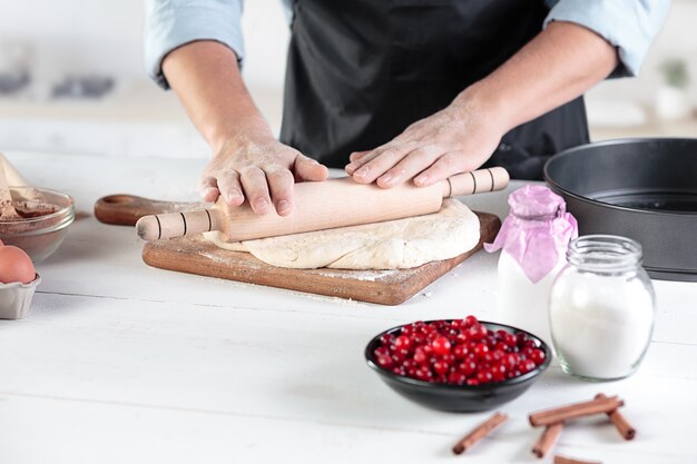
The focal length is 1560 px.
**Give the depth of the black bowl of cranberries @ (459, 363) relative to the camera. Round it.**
51 in.

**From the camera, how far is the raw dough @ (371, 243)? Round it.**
64 in.

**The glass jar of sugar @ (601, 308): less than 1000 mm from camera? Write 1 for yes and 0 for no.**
0

